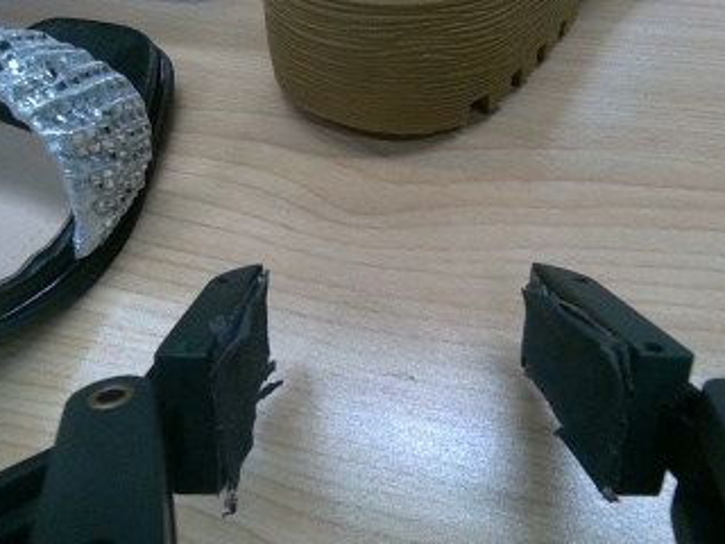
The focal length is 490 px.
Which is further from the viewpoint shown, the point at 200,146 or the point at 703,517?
the point at 200,146

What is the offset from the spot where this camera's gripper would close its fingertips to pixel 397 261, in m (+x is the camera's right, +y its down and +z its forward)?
(0.002, -0.009, 0.020)

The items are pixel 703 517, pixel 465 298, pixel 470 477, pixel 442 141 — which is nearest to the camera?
pixel 703 517

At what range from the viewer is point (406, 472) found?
4.04 inches

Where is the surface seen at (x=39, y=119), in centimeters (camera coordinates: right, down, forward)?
(-7.4, -3.5, 11.0)

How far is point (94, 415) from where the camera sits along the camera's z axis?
6.0 cm

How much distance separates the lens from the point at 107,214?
127mm

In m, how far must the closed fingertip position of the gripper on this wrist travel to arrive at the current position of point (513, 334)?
0.031

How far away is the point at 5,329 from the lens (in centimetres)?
11.7

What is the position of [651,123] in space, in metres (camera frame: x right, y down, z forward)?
(0.090, -0.046, 0.154)

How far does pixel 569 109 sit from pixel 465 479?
4.77 inches

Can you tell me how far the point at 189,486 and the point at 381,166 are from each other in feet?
0.359

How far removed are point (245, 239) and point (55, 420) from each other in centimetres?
6.5

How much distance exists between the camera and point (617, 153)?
0.148 m

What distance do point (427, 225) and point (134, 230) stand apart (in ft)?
0.283

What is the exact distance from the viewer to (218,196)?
0.151 metres

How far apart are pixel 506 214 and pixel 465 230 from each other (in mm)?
13

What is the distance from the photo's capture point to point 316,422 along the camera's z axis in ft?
0.359

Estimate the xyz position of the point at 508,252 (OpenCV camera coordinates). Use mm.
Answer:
(39, -5, 131)

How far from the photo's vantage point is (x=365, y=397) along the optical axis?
112 millimetres

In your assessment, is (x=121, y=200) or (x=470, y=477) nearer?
(x=470, y=477)

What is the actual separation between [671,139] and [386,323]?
106 mm

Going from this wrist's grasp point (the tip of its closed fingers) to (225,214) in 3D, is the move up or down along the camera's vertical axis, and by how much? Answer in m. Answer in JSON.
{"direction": "up", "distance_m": 0.024}

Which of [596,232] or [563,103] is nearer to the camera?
[596,232]

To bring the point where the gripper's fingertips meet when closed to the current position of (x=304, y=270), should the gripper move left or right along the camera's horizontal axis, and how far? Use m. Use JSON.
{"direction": "left", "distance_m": 0.023}

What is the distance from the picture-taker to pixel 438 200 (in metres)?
0.143

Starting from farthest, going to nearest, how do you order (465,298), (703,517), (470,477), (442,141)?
1. (442,141)
2. (465,298)
3. (470,477)
4. (703,517)
